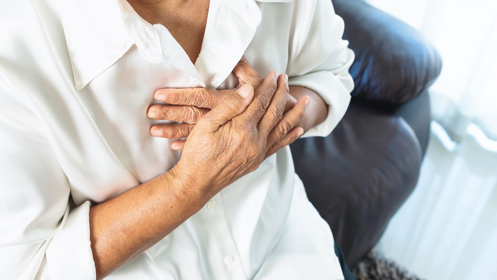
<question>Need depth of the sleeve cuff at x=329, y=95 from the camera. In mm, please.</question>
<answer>955</answer>
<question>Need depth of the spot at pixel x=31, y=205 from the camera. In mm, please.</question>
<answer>670</answer>
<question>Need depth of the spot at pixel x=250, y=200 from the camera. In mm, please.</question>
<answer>881</answer>
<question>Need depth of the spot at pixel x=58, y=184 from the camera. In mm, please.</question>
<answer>698</answer>
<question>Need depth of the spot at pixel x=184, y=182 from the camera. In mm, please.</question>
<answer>727</answer>
